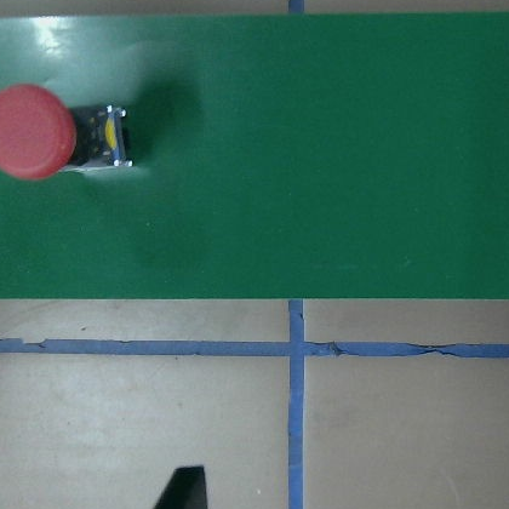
<question>alignment move for the red button? In millimetres, please. No need to be exact. Digits only. Use signs: + is right and up.</question>
<answer>(-149, 111)</answer>
<question>the depth at the red button? In millimetres, please. No need to be exact. Digits only.</question>
<answer>252</answer>
